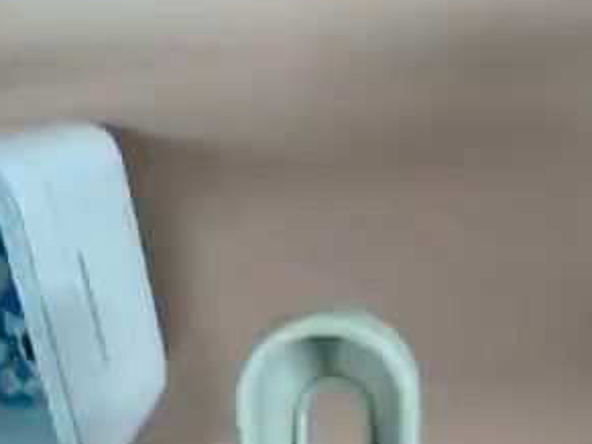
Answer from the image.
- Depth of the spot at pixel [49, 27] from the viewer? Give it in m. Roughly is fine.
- 0.38 metres
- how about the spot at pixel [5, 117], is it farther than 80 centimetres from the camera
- No
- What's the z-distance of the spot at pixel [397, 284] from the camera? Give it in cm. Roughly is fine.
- 39 centimetres
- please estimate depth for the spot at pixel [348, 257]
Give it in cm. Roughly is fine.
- 39 centimetres
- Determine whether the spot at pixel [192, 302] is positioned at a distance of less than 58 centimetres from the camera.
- Yes
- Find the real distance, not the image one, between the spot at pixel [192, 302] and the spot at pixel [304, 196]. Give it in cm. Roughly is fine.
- 8 centimetres
